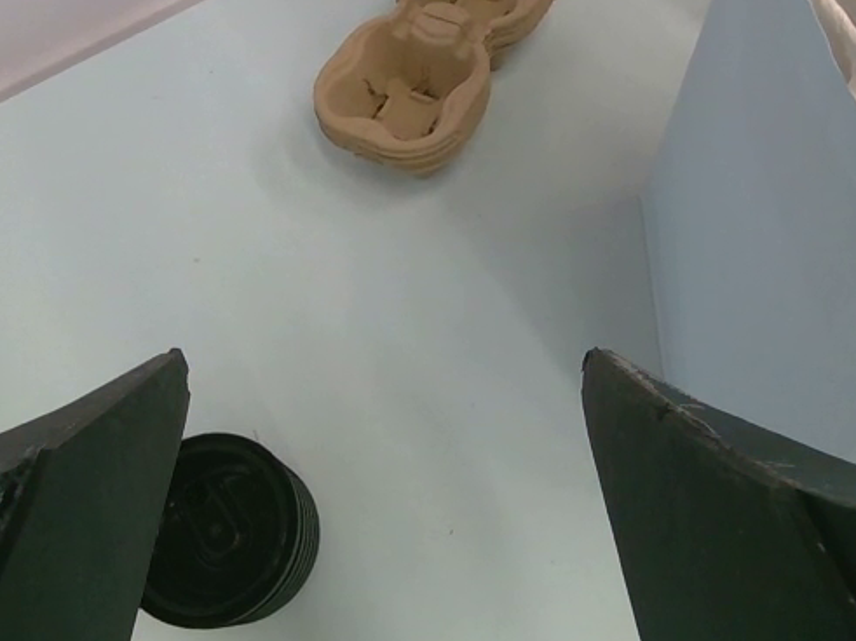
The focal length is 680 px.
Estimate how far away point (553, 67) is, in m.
0.504
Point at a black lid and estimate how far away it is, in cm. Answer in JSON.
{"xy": [234, 554], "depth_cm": 32.7}
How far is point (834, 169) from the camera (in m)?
0.179
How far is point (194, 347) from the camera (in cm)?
44.7
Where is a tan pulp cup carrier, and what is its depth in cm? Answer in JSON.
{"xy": [401, 96], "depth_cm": 48.4}
